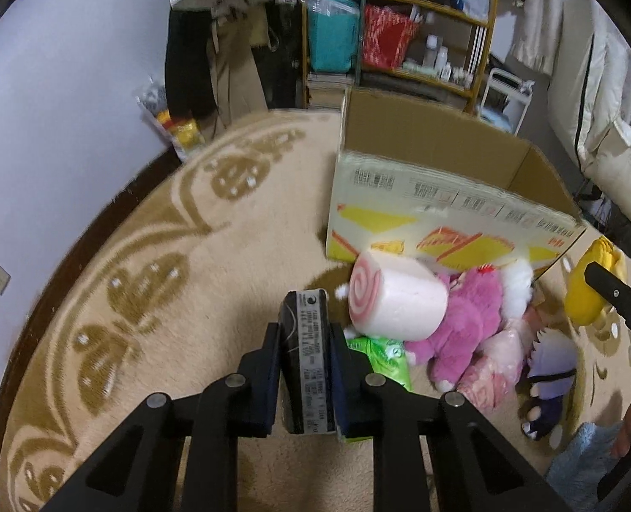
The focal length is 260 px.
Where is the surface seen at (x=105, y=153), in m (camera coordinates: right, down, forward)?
(-0.809, -0.413, 0.712)

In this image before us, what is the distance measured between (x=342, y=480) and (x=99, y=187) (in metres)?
1.16

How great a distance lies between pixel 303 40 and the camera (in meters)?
0.72

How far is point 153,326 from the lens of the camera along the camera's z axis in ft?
0.62

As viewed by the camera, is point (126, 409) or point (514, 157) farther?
point (514, 157)

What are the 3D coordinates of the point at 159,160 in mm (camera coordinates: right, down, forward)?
(-725, -458, 1008)

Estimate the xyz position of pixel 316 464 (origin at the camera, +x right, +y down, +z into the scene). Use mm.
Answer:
(3, 148, 141)

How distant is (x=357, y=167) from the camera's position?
0.15 m

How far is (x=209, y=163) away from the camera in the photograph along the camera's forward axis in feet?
1.16

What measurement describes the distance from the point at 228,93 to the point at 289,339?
106.7 cm

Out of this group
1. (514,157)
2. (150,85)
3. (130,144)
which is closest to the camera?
(514,157)

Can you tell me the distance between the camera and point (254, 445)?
0.15 meters

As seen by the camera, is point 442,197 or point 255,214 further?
point 255,214

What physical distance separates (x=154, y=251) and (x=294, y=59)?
1028mm

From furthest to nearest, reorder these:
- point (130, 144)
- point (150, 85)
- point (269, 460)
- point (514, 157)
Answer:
point (130, 144)
point (150, 85)
point (514, 157)
point (269, 460)

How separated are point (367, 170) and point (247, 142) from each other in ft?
1.03

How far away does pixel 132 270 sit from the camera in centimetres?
23.8

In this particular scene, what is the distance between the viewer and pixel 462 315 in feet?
0.56

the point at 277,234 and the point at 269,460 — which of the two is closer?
the point at 269,460

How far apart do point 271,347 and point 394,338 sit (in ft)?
0.33

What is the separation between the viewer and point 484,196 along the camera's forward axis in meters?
0.14

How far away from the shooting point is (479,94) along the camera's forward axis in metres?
0.71

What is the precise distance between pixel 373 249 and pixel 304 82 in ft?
3.13
